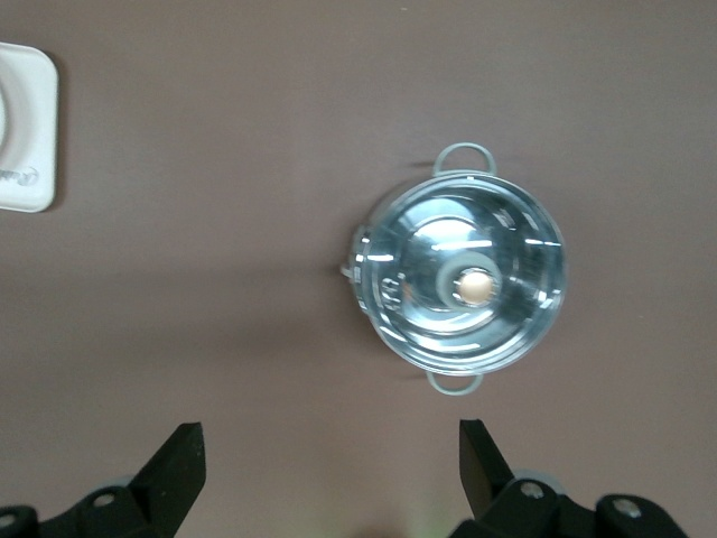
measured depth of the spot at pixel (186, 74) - 591 millimeters.
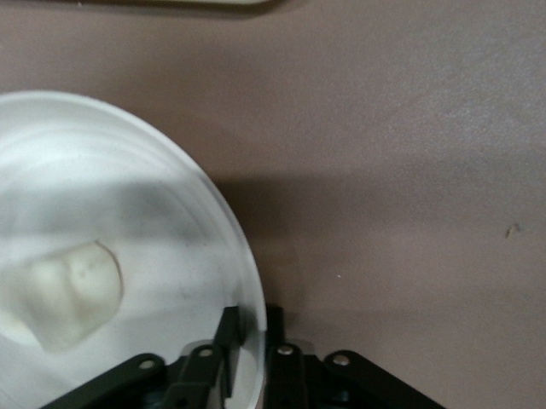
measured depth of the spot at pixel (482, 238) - 135 millimeters.
